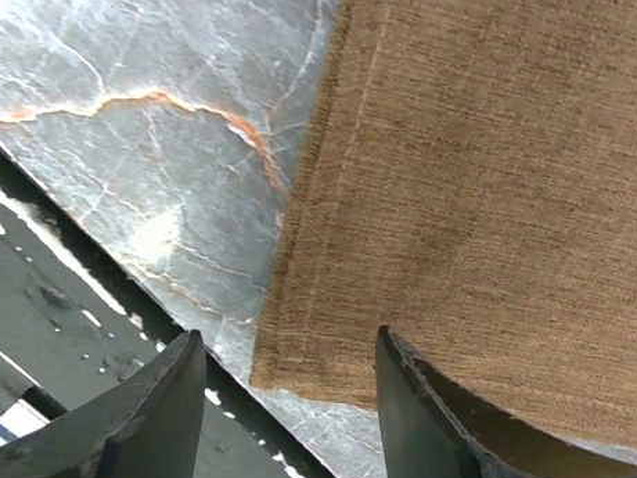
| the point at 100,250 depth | 15.1 cm. |
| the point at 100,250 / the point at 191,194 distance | 2.9 cm. |
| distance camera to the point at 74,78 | 13.1 cm. |
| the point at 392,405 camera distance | 12.3 cm. |
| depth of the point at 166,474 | 10.0 cm. |
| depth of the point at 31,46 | 12.7 cm. |
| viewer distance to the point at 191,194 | 14.4 cm. |
